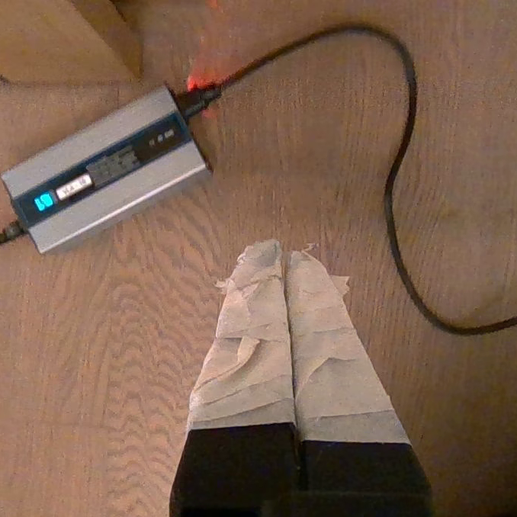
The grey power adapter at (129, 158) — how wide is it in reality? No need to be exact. 11 cm.
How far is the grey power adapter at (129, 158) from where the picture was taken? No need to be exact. 56 cm.
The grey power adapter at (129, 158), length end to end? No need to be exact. 22 cm.
